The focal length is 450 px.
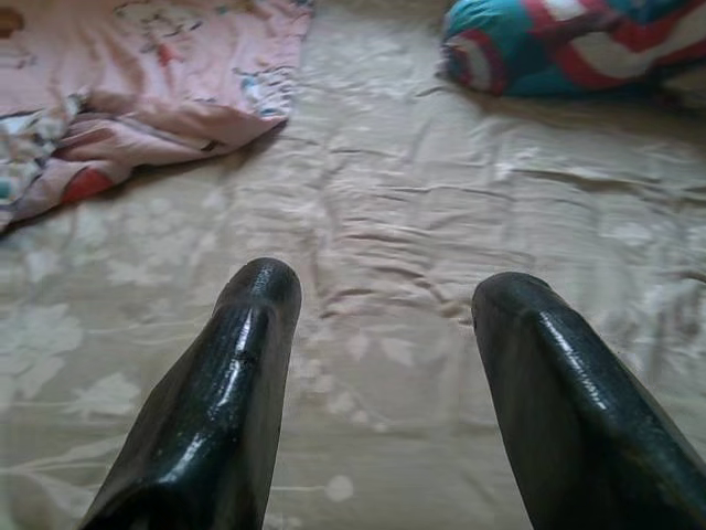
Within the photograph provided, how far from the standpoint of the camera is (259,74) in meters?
0.85

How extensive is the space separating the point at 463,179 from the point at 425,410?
0.42 m

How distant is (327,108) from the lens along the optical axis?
822 mm

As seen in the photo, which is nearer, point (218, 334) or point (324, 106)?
point (218, 334)

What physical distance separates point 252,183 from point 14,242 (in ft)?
0.95

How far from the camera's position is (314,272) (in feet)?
1.76

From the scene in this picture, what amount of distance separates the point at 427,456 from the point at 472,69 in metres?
0.78

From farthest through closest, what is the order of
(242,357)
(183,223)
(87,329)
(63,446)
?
(183,223) → (87,329) → (63,446) → (242,357)

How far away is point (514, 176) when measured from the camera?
2.441 ft

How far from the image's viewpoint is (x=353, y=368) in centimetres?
45.0

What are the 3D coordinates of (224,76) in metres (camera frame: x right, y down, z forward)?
(-0.238, -0.347, 0.813)

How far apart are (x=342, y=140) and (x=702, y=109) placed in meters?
0.81

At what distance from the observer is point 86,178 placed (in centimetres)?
55.8

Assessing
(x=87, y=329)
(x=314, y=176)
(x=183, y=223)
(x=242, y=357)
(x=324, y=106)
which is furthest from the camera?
(x=324, y=106)

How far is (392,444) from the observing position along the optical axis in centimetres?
39.9

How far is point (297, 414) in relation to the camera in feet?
1.34

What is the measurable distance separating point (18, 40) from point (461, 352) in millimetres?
928

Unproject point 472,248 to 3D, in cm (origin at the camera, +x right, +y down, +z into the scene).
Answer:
(16.1, -2.3, 60.5)

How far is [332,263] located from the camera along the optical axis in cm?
55.1

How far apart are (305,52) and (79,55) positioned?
0.43 meters

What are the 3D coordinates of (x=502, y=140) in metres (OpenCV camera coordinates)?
(0.274, -0.231, 0.820)

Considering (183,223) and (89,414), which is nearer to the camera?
(89,414)
